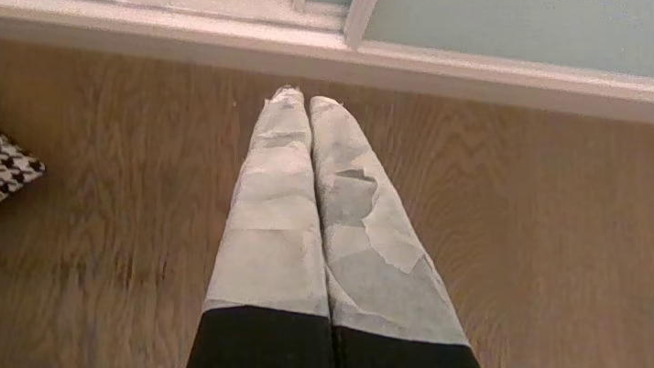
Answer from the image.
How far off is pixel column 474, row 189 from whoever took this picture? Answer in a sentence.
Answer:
Pixel column 474, row 189 sits 736 mm from the camera.
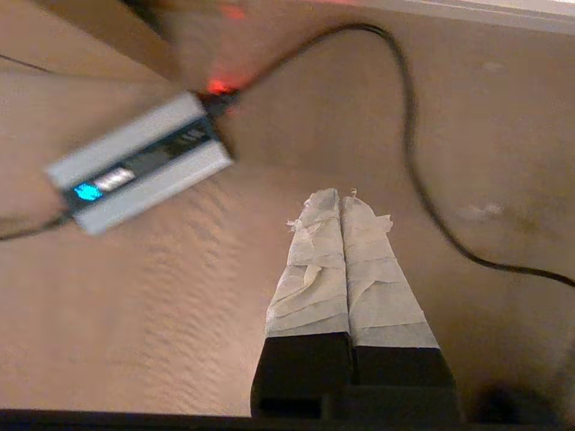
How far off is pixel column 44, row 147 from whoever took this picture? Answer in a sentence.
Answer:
Pixel column 44, row 147 sits 549 mm from the camera.
